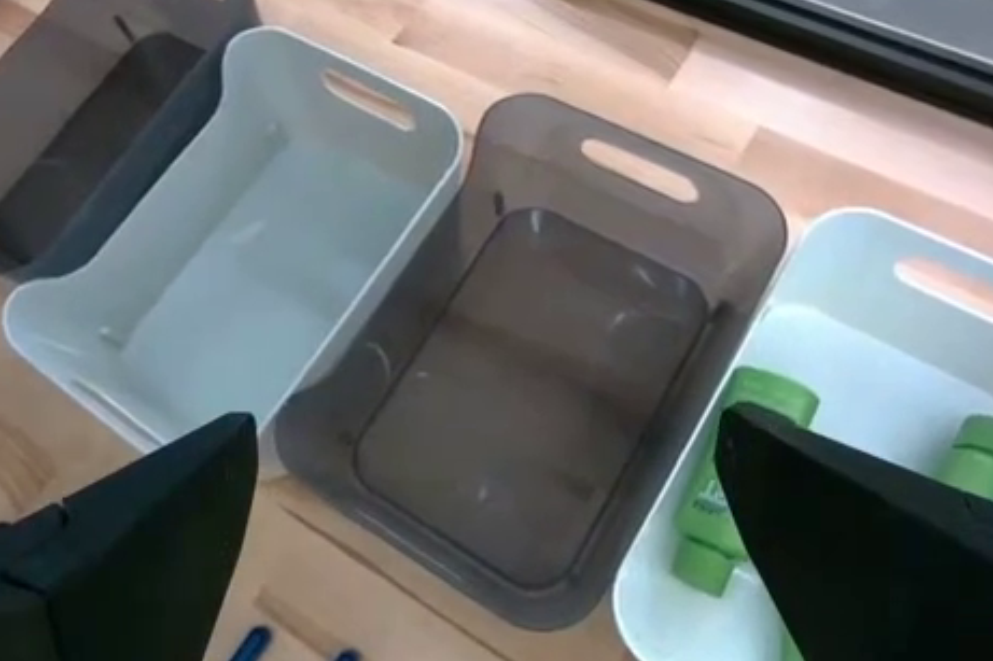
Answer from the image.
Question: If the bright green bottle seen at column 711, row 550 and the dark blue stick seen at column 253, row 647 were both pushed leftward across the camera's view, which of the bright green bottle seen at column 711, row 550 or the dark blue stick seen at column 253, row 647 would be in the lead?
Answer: The dark blue stick

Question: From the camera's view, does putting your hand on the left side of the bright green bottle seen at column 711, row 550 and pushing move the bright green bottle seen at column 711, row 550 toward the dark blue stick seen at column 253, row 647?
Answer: No

